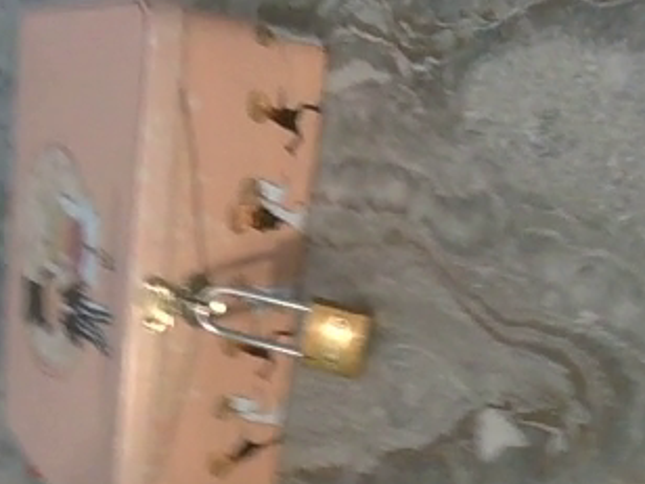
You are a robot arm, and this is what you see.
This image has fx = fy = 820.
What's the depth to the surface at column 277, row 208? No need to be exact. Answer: 0.37 meters
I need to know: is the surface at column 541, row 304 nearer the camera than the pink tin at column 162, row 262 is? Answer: yes
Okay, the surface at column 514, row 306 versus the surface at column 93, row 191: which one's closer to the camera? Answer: the surface at column 514, row 306
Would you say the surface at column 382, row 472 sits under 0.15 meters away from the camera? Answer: no
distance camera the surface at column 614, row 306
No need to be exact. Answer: 0.25 meters
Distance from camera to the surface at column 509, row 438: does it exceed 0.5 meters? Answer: no
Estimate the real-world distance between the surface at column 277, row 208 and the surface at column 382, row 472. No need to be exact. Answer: 0.13 meters
